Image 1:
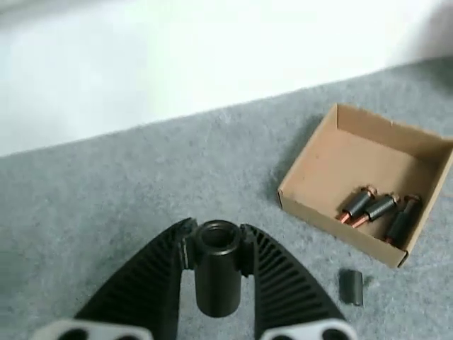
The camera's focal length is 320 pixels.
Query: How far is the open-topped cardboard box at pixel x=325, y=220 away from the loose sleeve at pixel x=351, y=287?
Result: 7.4 centimetres
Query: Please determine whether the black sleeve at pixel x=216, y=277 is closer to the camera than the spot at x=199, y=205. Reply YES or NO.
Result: YES
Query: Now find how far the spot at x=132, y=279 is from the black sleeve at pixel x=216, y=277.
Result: 3.3 centimetres
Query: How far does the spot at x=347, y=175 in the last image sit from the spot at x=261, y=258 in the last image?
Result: 35.0 centimetres
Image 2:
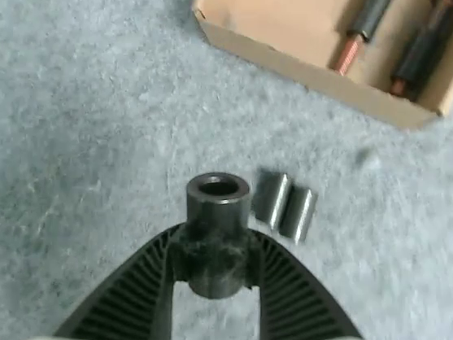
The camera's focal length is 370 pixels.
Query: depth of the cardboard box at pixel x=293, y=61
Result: 21.0 centimetres
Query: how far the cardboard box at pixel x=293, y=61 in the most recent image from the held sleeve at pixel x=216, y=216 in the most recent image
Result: 14.1 centimetres
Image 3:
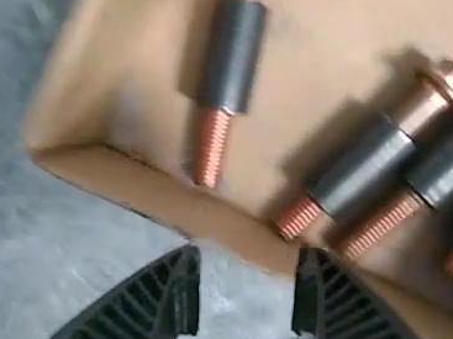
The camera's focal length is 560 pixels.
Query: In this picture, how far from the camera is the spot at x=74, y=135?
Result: 16.7 centimetres
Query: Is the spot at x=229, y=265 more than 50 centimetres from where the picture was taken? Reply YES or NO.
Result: NO
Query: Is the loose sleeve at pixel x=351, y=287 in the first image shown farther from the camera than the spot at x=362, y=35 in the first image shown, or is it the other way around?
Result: the spot at x=362, y=35 in the first image shown
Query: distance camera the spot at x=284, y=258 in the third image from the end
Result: 10.3 centimetres
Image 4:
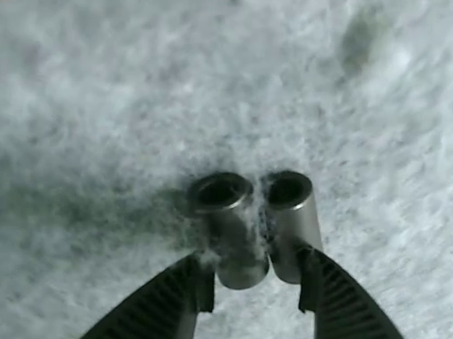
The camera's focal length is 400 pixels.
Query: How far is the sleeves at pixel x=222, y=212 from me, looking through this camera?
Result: 10.2 centimetres
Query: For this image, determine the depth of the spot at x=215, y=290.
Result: 13.7 centimetres
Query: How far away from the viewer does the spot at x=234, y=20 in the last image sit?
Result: 9.0 centimetres
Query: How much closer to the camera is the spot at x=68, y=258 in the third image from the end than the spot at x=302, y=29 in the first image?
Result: 16.7 centimetres
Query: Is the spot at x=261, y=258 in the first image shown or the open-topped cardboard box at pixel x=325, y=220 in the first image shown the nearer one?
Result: the spot at x=261, y=258 in the first image shown
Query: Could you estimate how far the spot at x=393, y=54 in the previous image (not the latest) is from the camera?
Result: 18.2 centimetres
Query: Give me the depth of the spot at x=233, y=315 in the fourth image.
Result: 14.6 centimetres
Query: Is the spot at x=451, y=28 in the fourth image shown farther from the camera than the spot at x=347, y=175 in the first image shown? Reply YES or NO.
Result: NO
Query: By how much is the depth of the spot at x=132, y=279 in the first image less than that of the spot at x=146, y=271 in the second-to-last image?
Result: 2.2 centimetres
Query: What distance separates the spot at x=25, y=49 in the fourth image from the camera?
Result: 8.8 centimetres
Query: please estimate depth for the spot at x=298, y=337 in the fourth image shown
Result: 15.9 centimetres
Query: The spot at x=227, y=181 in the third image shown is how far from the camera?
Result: 19.1 centimetres
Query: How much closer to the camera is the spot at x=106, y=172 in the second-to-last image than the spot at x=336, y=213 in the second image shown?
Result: 7.8 centimetres
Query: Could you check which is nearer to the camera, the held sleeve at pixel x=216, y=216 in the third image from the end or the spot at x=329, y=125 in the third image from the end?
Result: the held sleeve at pixel x=216, y=216 in the third image from the end
